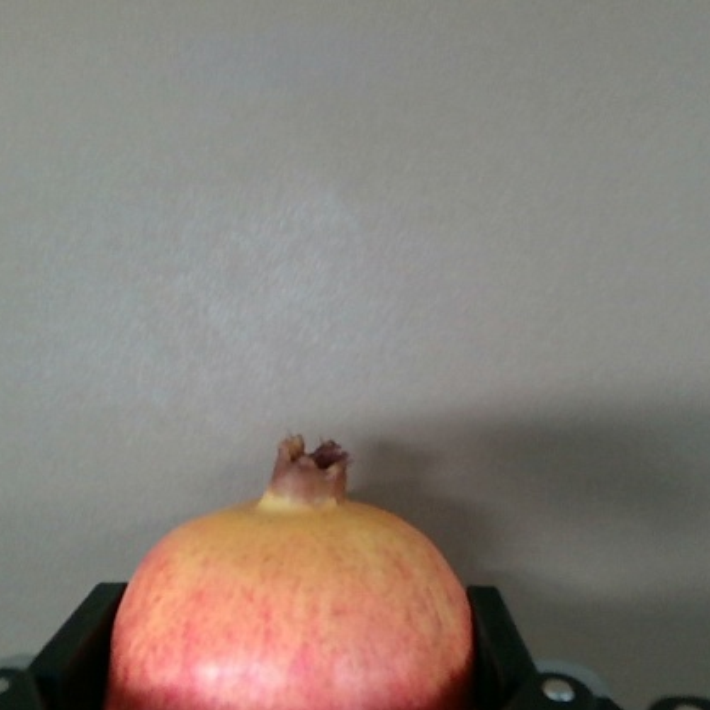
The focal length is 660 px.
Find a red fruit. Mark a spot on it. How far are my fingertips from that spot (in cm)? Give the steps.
Where the fingertips would meet: at (302, 608), depth ≈ 16.4 cm
Red fruit: at (294, 639), depth ≈ 10.8 cm
Ahead = object depth - fingertip depth = 10.8 - 16.4 = -5.6 cm
Right of the fingertips ≈ 0.2 cm
Down from the fingertips ≈ -1.5 cm
Total distance = √(ahead² + right² + down²) = √((-5.6)² + 0.2² + (-1.5)²) = 5.8 cm
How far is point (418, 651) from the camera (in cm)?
11.3
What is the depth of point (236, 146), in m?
0.181
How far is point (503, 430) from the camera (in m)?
0.171
